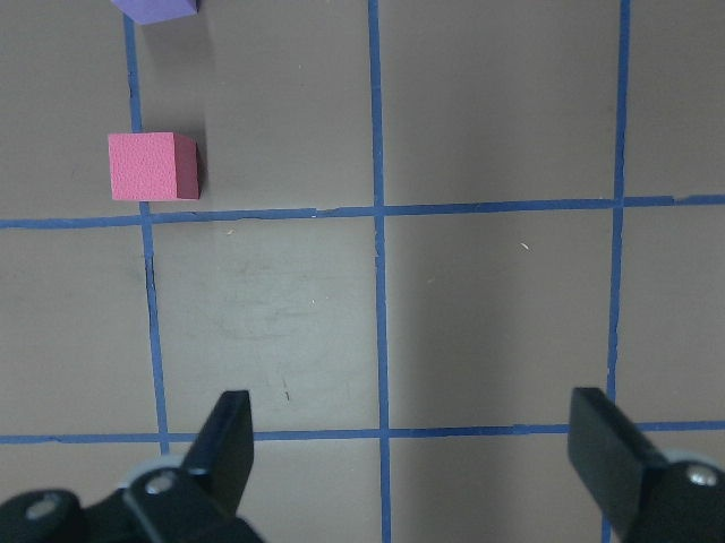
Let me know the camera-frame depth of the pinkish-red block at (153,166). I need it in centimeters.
47.4 cm

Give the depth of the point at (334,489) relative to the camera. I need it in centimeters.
57.7 cm

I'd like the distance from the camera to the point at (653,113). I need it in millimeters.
517 mm

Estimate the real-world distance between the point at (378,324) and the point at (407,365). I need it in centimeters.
5.4 cm

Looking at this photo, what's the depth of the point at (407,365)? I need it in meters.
0.556 m

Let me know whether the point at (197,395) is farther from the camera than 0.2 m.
Yep

